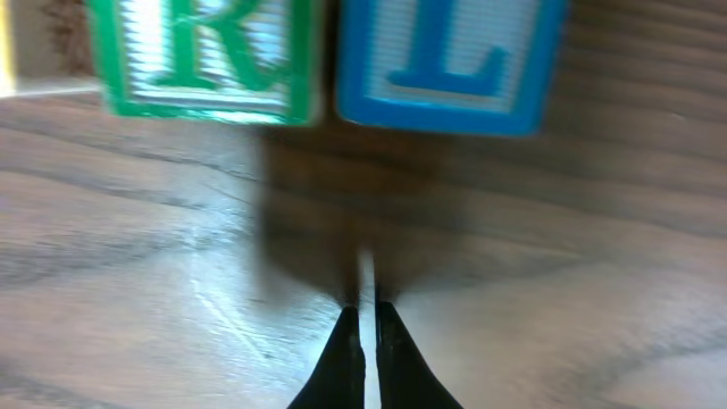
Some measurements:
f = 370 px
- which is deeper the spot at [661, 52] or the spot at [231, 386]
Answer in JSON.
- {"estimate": "spot at [231, 386]"}
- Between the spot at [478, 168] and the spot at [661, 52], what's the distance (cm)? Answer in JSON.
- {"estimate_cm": 4.7}
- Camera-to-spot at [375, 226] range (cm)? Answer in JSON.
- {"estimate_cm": 9.4}
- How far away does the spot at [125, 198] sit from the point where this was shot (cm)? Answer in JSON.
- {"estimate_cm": 8.8}
